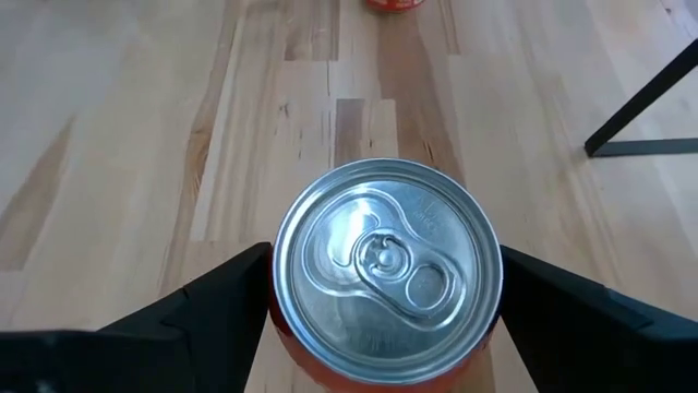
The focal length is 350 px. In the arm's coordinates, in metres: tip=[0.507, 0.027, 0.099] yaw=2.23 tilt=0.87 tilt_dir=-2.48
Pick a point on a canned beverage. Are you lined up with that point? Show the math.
Canned beverage: pixel (386, 269)
Spot straight below the gripper: (389, 256)
Gap right in the picture ≈ -0.003 m
Gap up in the picture ≈ -0.013 m
Picture right, in the arm's axes = (cos(yaw), sin(yaw)) = (cos(2.23), sin(2.23)) = (-0.612, 0.790)
Picture up, in the arm's axes = (-sin(yaw), cos(yaw)) = (-0.790, -0.612)
Move = gap right × picture right + gap up × picture up = -0.003 × (-0.612, 0.790) + (-0.013) × (-0.790, -0.612) = (0.012, 0.006) m
New position = tip + move = (0.507, 0.027) + (0.012, 0.006) = (0.519, 0.033) m
Length of the move = √(0.012² + 0.006²) = 0.013 m
Lined up (within 0.02 m)? 0.013 < 0.02, so yes
